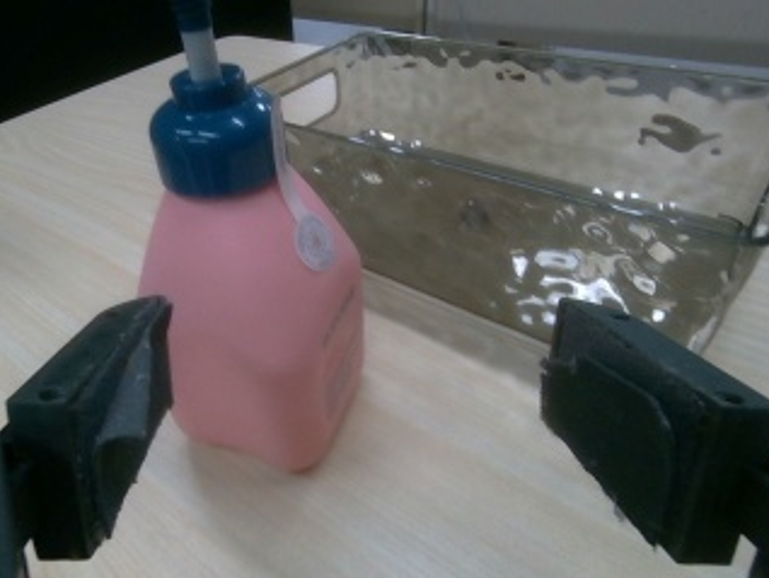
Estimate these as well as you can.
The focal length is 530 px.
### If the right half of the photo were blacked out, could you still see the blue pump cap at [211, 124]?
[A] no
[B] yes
B

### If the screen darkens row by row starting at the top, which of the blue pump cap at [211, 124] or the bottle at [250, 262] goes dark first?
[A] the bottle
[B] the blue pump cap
B

